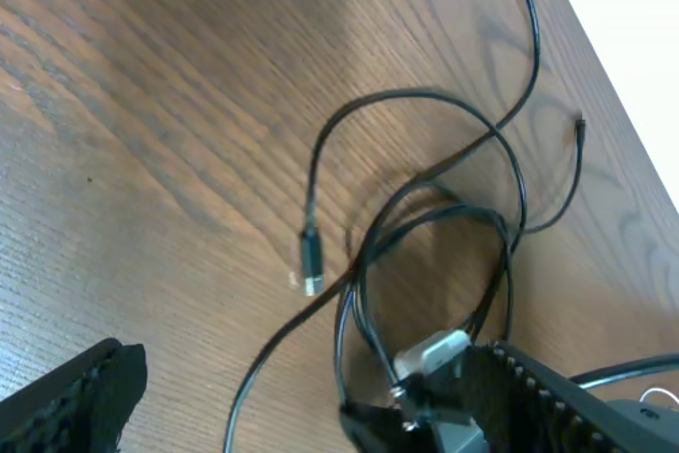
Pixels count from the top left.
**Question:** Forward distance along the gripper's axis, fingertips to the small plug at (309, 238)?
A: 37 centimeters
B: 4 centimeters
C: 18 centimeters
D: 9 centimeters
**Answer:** C

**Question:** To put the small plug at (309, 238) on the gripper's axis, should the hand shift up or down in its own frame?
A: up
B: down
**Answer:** B

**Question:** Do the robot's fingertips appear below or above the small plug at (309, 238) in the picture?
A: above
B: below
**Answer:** B

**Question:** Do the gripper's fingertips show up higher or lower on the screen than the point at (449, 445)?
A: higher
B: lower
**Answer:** A

